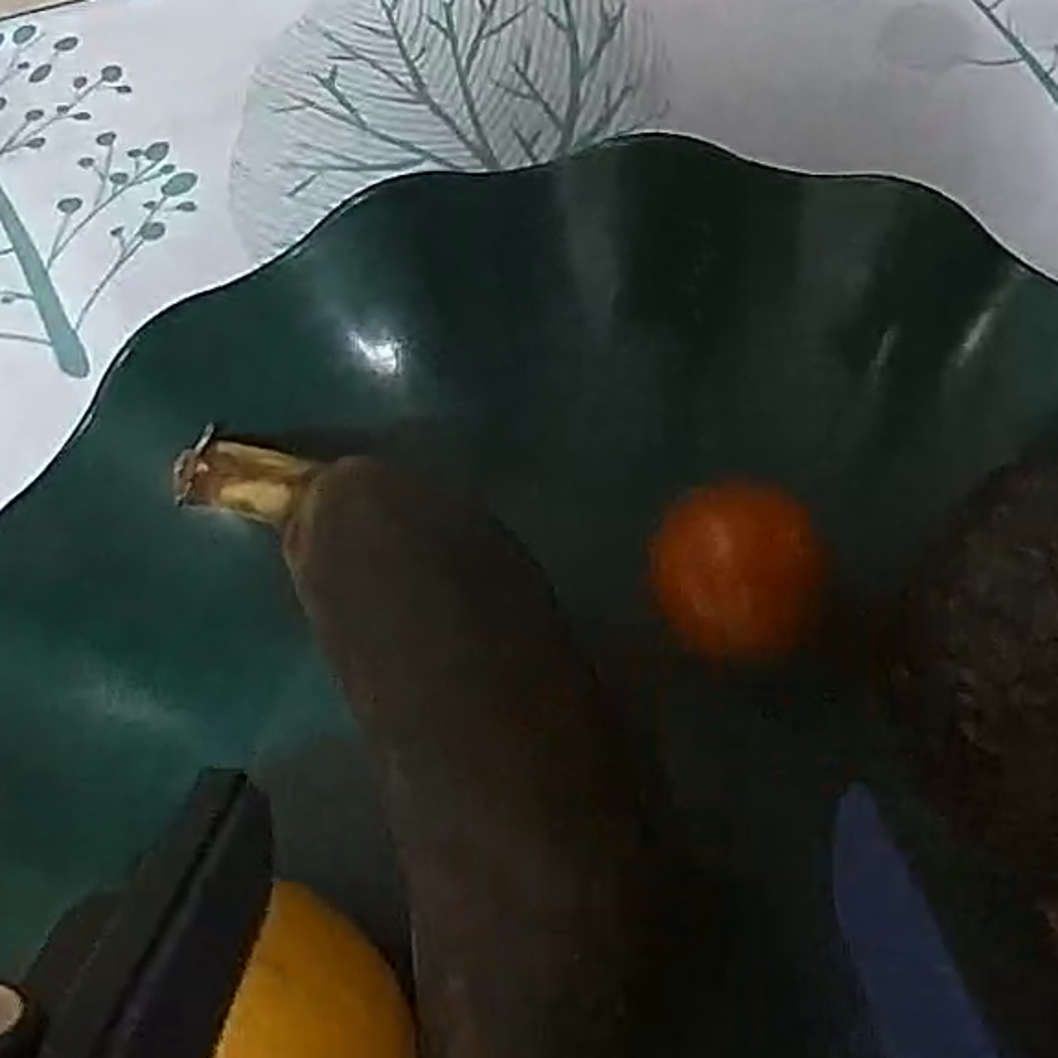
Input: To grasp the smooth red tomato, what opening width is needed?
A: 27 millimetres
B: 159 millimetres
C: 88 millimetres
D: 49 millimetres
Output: A
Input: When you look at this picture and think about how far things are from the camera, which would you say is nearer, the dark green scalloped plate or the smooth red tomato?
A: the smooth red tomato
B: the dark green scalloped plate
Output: A
